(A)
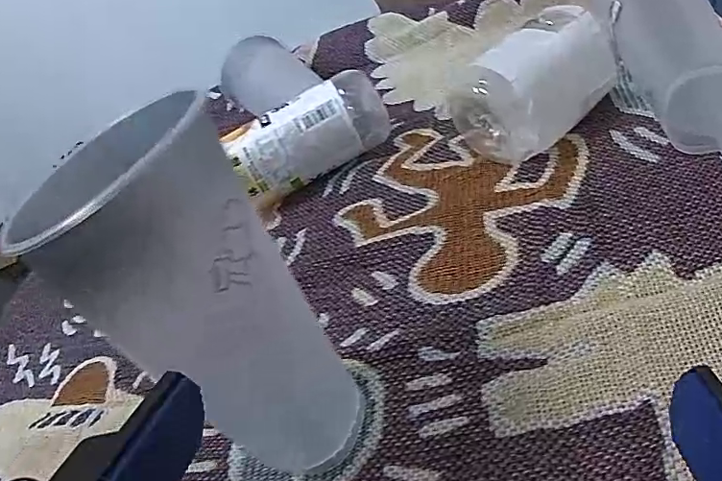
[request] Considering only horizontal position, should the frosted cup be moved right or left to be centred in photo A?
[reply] right
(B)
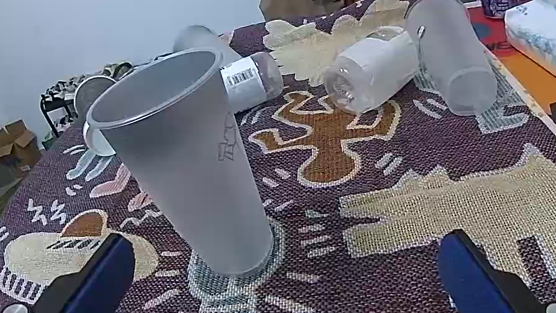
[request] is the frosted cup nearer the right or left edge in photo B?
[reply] left
